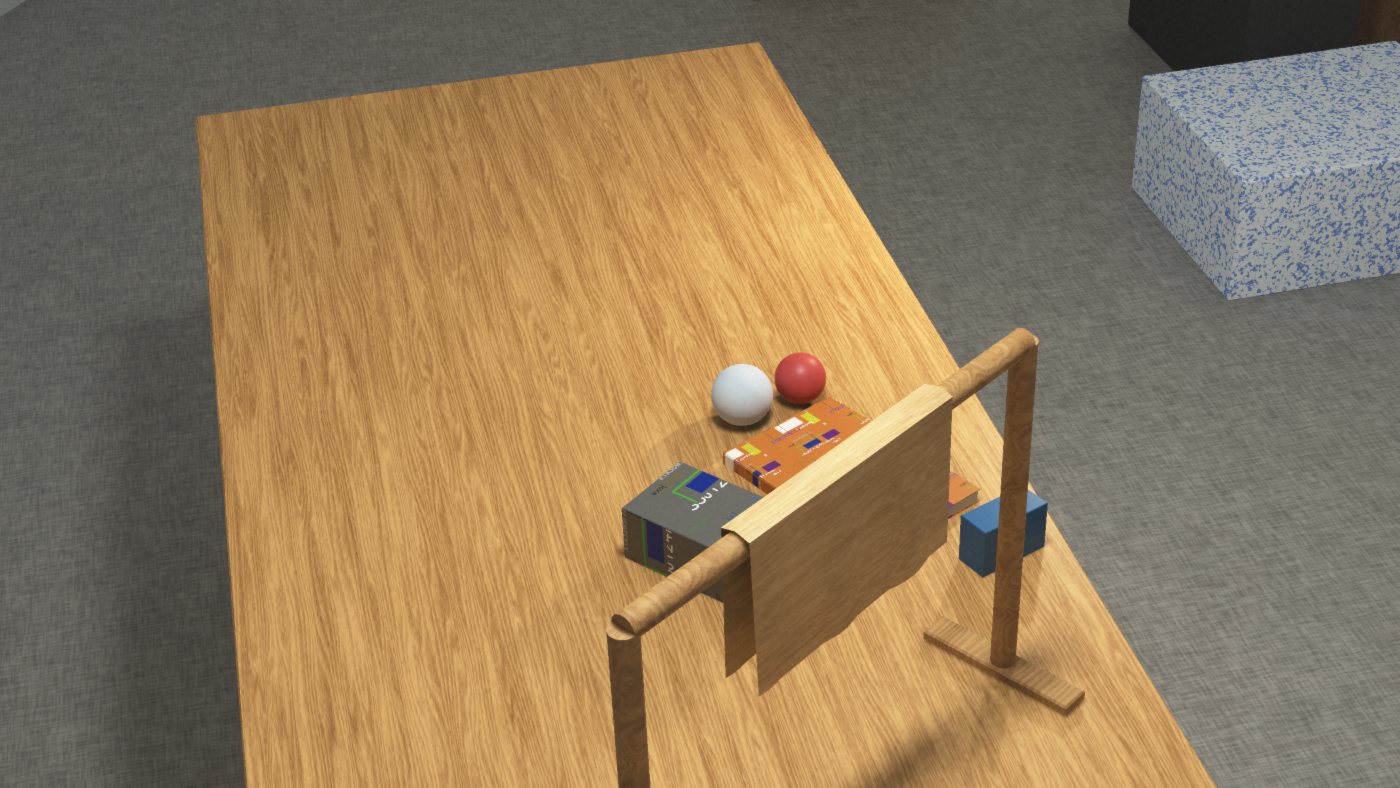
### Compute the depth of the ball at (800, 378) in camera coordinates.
~2.24 m.

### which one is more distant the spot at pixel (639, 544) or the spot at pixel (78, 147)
The spot at pixel (78, 147).

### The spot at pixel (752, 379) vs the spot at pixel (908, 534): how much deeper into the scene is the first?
~0.56 m.

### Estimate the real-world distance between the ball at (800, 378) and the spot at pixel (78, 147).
~2.65 m.

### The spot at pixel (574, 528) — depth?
~2.11 m.

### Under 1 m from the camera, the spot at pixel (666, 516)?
No.

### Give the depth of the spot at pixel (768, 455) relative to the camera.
~2.17 m.

